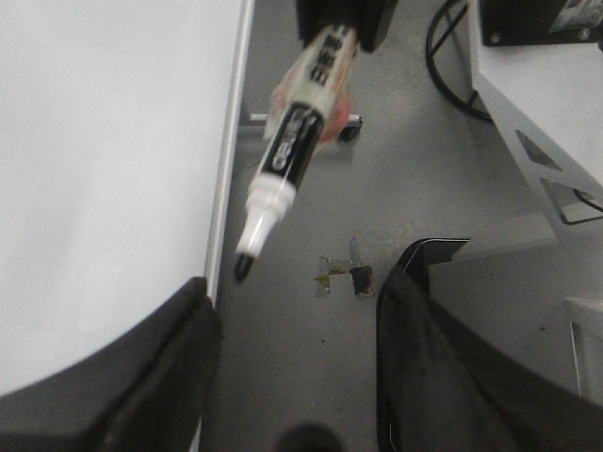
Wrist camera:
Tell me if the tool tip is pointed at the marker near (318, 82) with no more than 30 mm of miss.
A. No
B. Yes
A. No
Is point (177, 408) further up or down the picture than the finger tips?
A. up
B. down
B. down
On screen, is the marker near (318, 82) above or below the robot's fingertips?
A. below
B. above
B. above
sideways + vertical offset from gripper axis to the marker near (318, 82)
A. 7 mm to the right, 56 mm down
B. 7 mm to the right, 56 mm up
B. 7 mm to the right, 56 mm up
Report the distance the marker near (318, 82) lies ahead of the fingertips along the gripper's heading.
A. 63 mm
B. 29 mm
A. 63 mm
